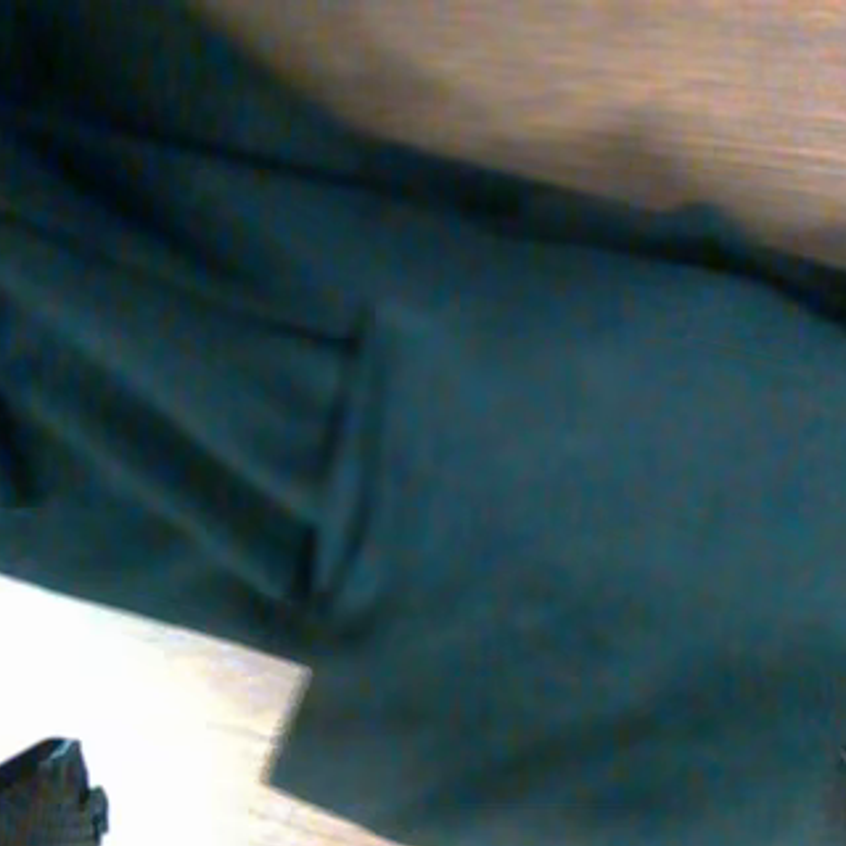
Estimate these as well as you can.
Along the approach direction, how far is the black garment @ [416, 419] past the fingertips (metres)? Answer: 0.12m.
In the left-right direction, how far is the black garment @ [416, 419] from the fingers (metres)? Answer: Left 0.01m.
